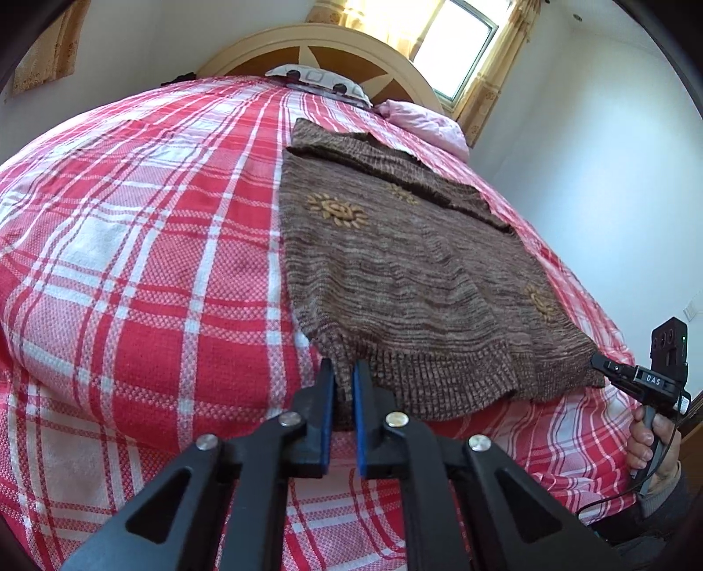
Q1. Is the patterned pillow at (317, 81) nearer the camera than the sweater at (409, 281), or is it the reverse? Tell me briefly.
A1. the sweater

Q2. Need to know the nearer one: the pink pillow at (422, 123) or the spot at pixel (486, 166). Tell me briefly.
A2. Going with the pink pillow at (422, 123).

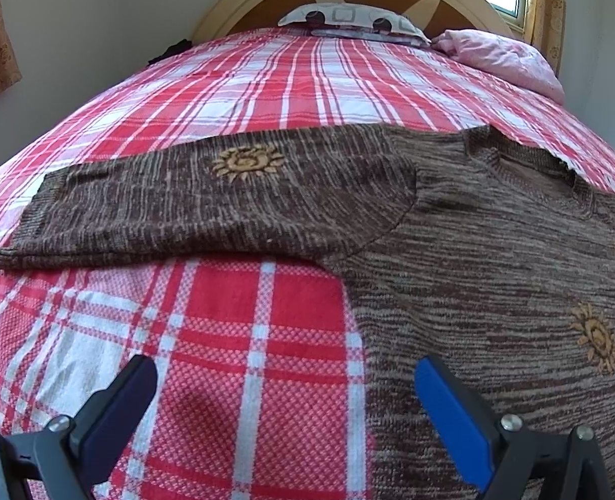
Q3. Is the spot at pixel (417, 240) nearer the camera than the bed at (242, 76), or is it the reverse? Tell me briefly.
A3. the spot at pixel (417, 240)

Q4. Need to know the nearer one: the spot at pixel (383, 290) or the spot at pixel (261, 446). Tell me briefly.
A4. Going with the spot at pixel (261, 446).

